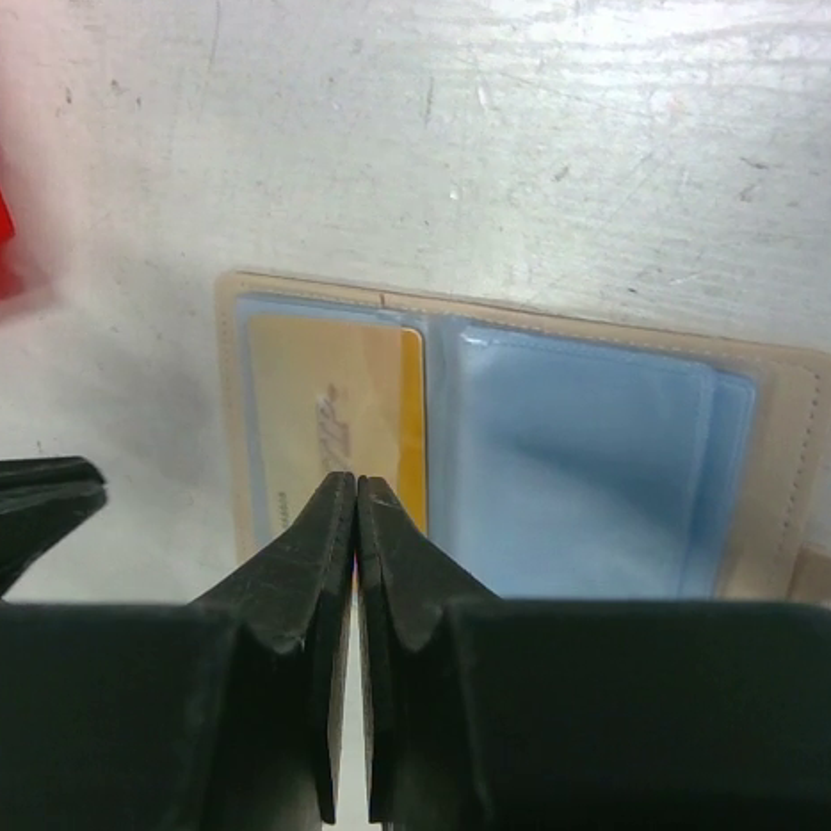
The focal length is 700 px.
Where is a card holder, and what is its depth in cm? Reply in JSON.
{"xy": [598, 458], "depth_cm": 15.9}
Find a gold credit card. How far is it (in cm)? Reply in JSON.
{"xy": [338, 385], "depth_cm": 19.8}
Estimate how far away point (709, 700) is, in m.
0.03
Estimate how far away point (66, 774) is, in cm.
2.9
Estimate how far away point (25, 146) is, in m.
0.25
